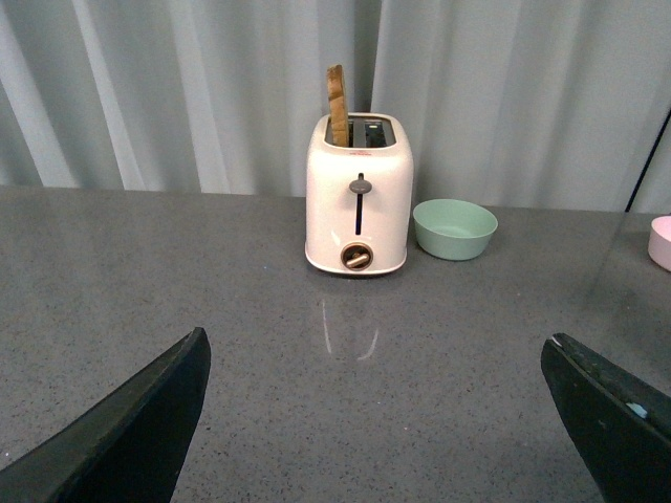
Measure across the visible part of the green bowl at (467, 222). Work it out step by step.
Physical size ≈ 11.2 cm
Edges: (415, 230), (495, 230)
Size in the image = 495 - 415 = 80 px
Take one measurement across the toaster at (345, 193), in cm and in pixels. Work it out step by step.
Physical size ≈ 12.2 cm
Edges: (306, 193), (410, 195)
Size in the image = √((410 - 306)² + (195 - 193)²) = 104 px
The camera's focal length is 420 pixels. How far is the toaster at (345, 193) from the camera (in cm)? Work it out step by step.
Distance = focal length · physical size / size in the image = 420 · 12.2 / 104 = 49.3 cm
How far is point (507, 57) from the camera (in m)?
0.60
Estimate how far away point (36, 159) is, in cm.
75.0
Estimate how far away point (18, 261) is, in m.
0.58
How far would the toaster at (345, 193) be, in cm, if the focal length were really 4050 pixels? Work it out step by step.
Distance = focal length · physical size / size in the image = 4050 · 12.2 / 104 = 475.1 cm
